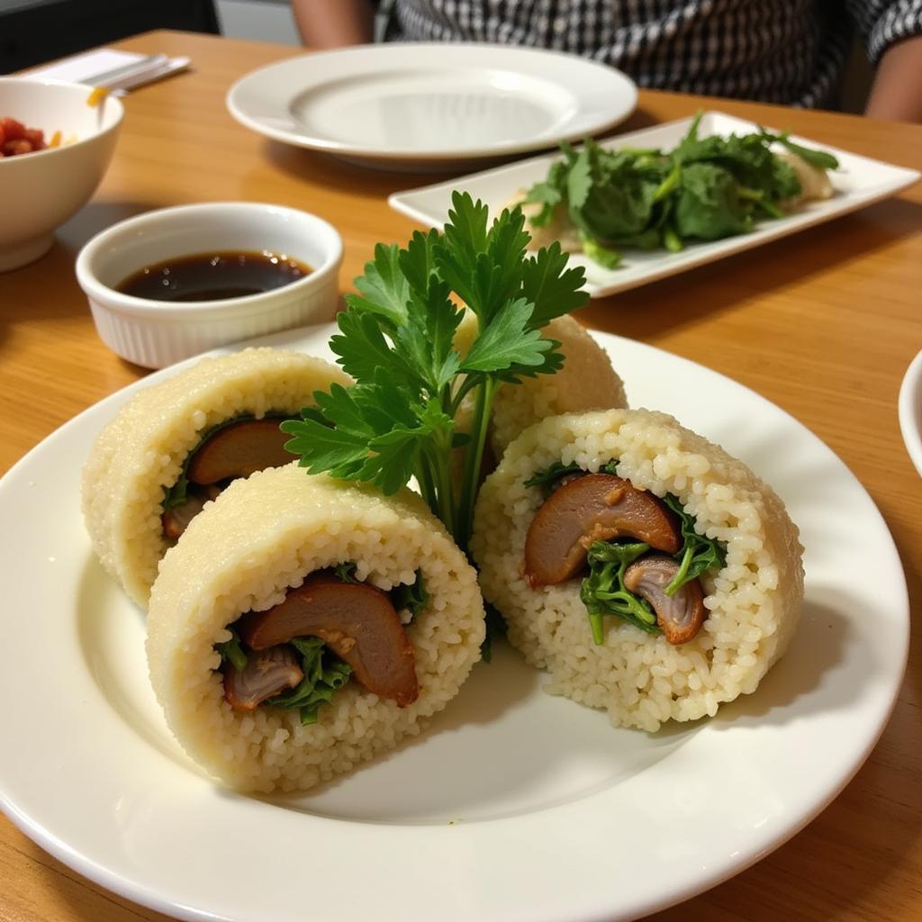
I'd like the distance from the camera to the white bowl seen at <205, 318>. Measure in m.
0.54 m
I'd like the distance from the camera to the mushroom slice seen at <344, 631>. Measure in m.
0.41 m
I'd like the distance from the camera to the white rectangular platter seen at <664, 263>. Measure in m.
0.61 m
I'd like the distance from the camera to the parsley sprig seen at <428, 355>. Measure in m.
0.42 m
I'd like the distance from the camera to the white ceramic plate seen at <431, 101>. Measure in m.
0.81 m
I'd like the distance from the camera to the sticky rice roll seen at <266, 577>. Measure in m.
0.39 m
